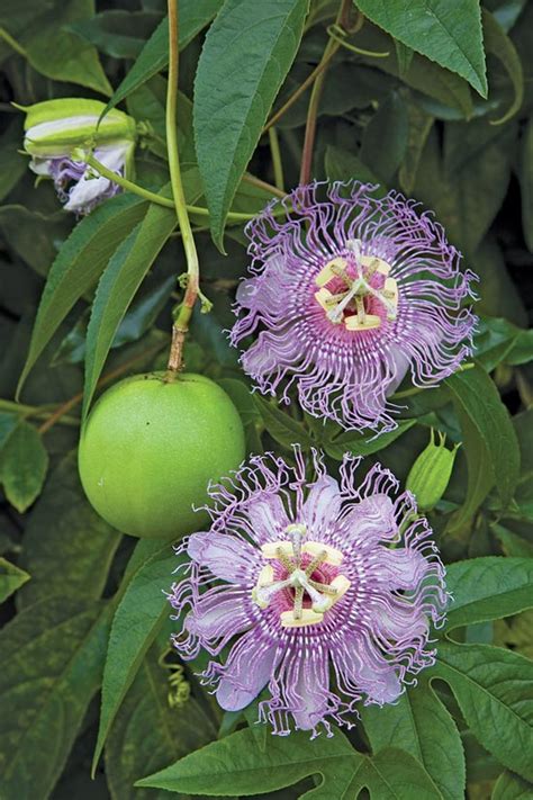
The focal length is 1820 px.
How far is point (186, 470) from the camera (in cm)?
48.2
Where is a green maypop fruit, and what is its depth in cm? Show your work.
Pixel: (159, 452)
Edges: (107, 521), (211, 380)
Size in pixels = √((211 - 107)² + (521 - 380)²) = 175 px
Actual size ≈ 4.6 cm
Depth = focal length · actual size / size in pixels = 1820 · 4.6 / 175 = 47.8 cm
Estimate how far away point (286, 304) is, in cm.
53.1
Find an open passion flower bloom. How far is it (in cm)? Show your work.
Pixel: (308, 592)
Edges: (218, 700), (396, 482)
Size in pixels = √((396 - 218)² + (700 - 482)²) = 281 px
Actual size ≈ 7.8 cm
Depth = focal length · actual size / size in pixels = 1820 · 7.8 / 281 = 50.5 cm
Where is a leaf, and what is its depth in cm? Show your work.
Pixel: (133, 630)
Edges: (92, 767), (162, 547)
Size in pixels = √((162 - 92)² + (767 - 547)²) = 231 px
Actual size ≈ 6.3 cm
Depth = focal length · actual size / size in pixels = 1820 · 6.3 / 231 = 49.6 cm
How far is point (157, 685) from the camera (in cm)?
61.9
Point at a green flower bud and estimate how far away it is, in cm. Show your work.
Pixel: (73, 127)
Edges: (24, 128), (135, 124)
Size in pixels = √((135 - 24)² + (128 - 124)²) = 111 px
Actual size ≈ 3.4 cm
Depth = focal length · actual size / size in pixels = 1820 · 3.4 / 111 = 55.7 cm
